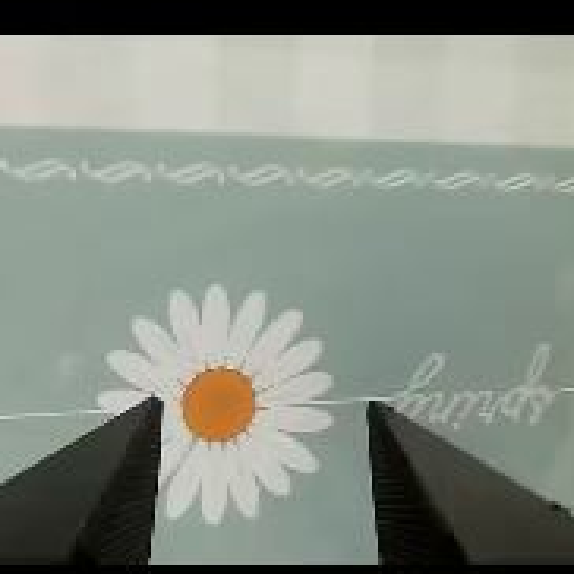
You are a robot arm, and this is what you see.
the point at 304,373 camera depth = 388mm
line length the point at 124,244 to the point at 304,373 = 111mm
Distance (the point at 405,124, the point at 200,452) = 196mm
